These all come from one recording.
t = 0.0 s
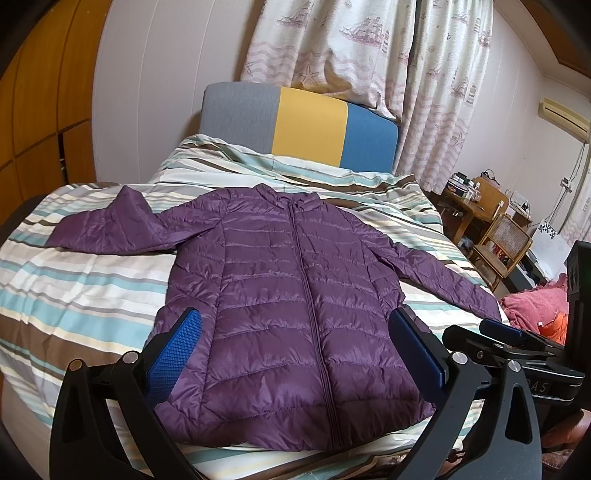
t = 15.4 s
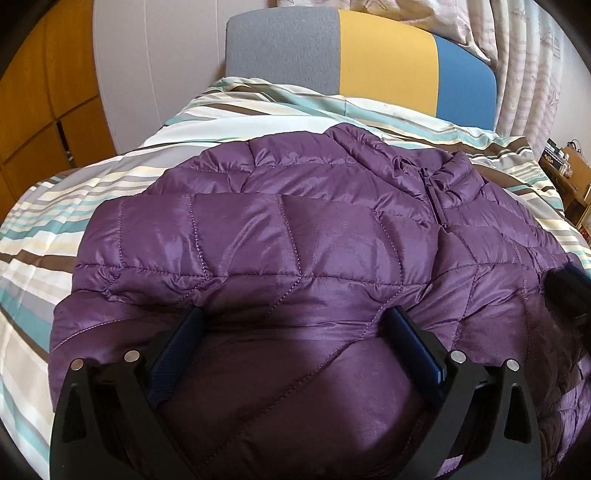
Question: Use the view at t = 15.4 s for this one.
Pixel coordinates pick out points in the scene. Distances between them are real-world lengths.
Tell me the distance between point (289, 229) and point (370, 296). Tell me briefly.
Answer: Close to 54 millimetres.

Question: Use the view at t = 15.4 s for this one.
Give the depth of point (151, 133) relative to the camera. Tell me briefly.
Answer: Depth: 998 millimetres.

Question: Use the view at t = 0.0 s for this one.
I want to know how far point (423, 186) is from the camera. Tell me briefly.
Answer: Estimated at 1511 millimetres.

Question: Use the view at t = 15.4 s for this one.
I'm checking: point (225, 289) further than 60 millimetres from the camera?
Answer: Yes.

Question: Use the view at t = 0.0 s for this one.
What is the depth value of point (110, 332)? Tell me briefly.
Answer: Close to 219 millimetres.

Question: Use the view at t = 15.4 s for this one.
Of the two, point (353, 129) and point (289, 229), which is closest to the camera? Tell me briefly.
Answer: It's point (289, 229).

